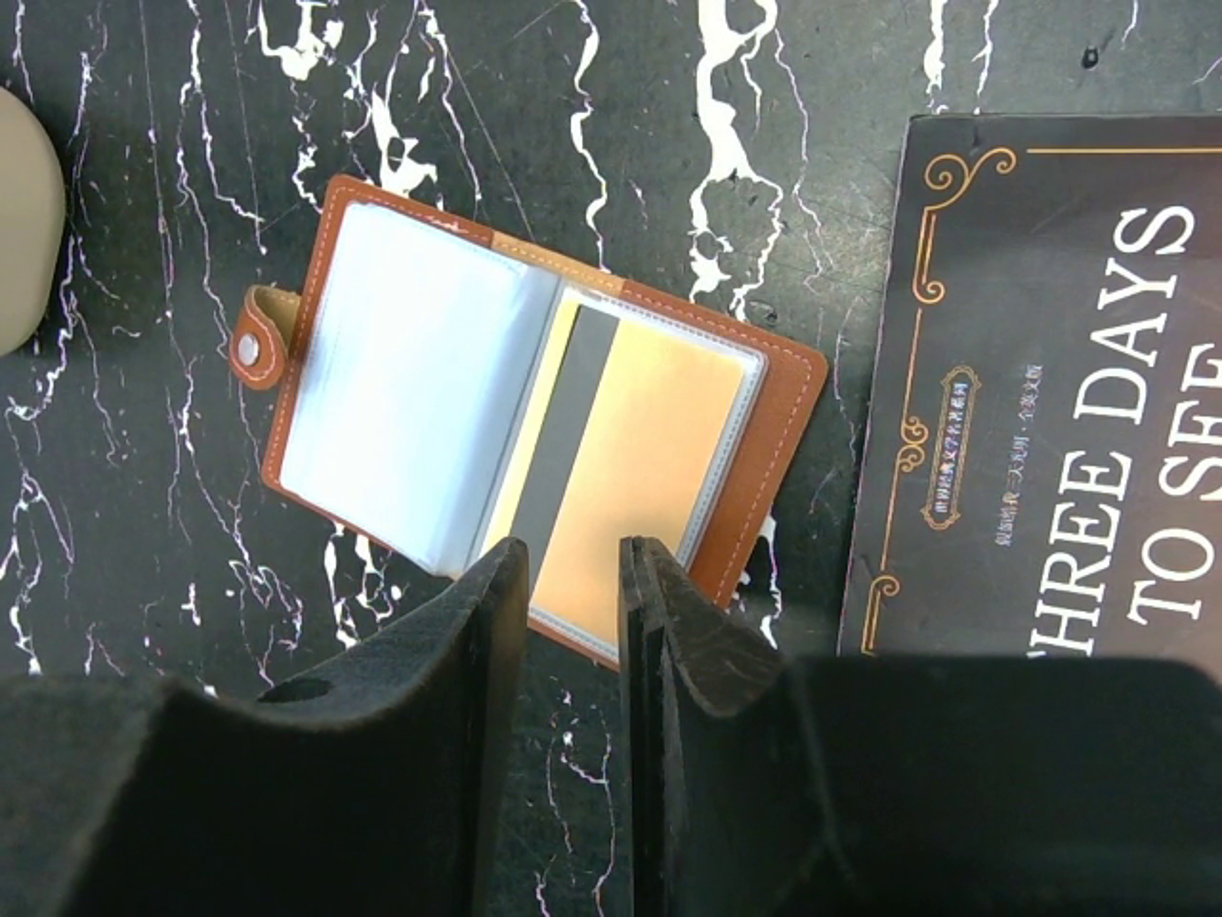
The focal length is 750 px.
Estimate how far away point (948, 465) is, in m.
0.178
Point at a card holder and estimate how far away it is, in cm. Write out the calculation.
Position in the image: (472, 377)
Opposite edges: (243, 307), (758, 528)
Size in the image = sqrt((758 - 243)^2 + (528 - 307)^2) = 560 px
Physical size ≈ 15.8 cm
Depth = focal length * physical size / size in the image = 750 * 15.8 / 560 = 21.2 cm
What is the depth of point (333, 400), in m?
0.228
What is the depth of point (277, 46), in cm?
22.9
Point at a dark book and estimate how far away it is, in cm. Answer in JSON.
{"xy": [1041, 495], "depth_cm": 17.3}
